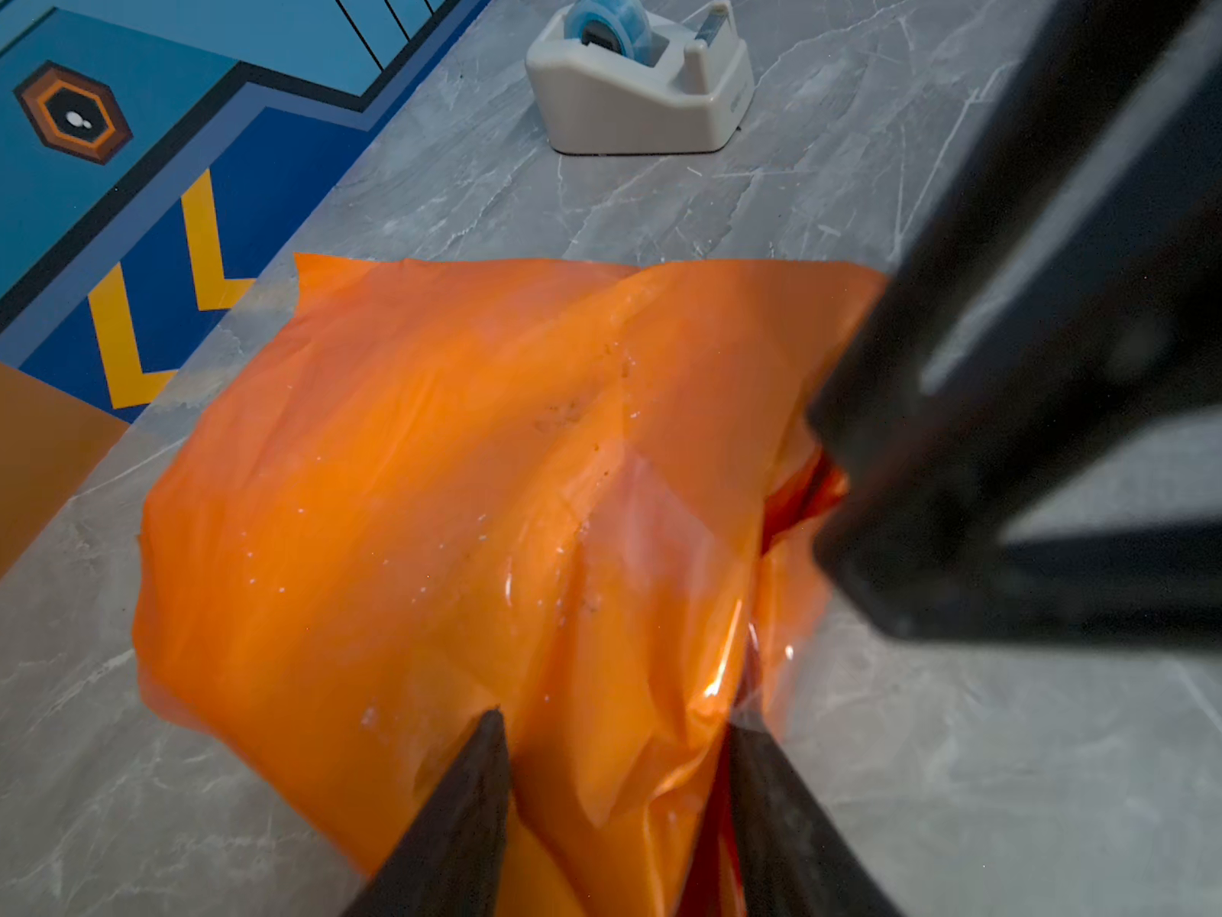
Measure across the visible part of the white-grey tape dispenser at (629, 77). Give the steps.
True size ≈ 12.1 cm
Edge pixels: (528, 77), (753, 77)
Size in pixels = 753 - 528 = 225 px
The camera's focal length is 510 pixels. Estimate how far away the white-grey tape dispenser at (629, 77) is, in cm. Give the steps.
Distance from the camera = focal length · true size / size in pixels = 510 · 12.1 / 225 = 27.4 cm
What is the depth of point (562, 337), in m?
0.134
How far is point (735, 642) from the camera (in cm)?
8.5
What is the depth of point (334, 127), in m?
0.415
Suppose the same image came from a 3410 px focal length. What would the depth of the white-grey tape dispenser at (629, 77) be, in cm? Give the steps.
Distance from the camera = focal length · true size / size in pixels = 3410 · 12.1 / 225 = 183.4 cm
